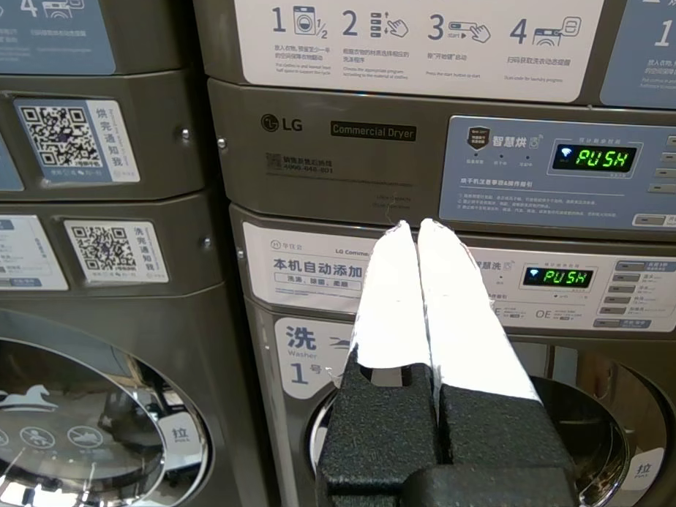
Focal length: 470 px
**Question:** Q: distance between the control panel at (606, 172) and the surface at (512, 309)? Reply in plain English.
**Answer:** Estimated: 17.3 centimetres.

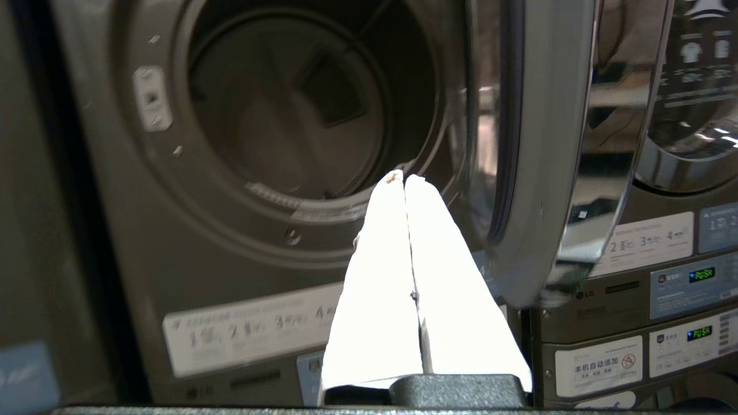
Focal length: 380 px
**Question:** Q: distance between the open dryer at (173, 242) and the surface at (250, 226)? Reply in plain English.
**Answer:** Estimated: 10.7 centimetres.

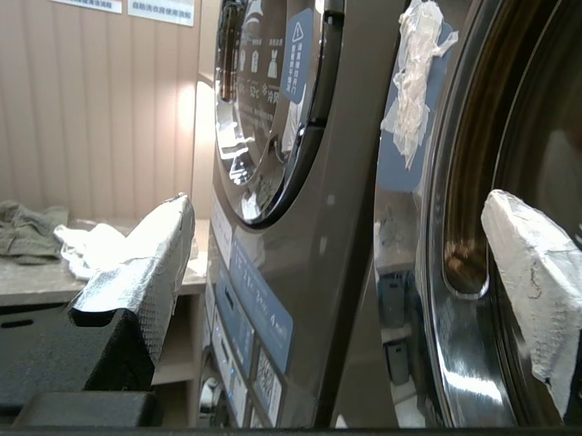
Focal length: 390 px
**Question:** Q: distance between the green cloth at (21, 232) and the dark bin at (9, 327)? Reply in plain English.
**Answer:** Estimated: 27.2 centimetres.

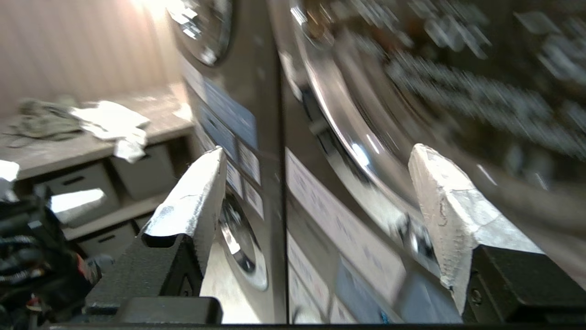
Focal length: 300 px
**Question:** Q: distance between the surface at (60, 185) and the surface at (330, 310)? Reply in plain English.
**Answer:** Estimated: 119.9 centimetres.

